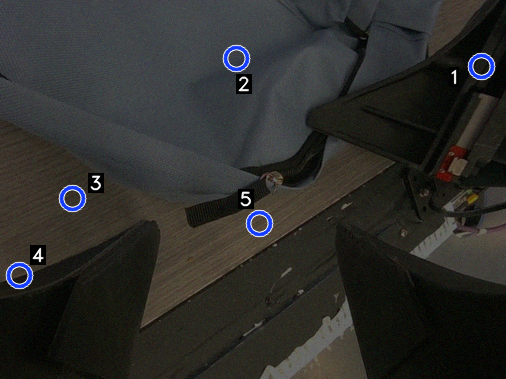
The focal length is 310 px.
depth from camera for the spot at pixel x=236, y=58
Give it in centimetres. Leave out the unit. 22.7
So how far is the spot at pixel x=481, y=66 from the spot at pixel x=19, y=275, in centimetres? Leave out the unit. 29.6
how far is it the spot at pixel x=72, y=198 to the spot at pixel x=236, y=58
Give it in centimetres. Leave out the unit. 15.3
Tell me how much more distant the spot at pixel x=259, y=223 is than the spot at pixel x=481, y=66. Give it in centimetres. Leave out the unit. 12.0
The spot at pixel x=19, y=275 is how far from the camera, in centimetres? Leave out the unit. 19.9
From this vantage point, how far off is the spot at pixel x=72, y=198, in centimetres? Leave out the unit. 21.1
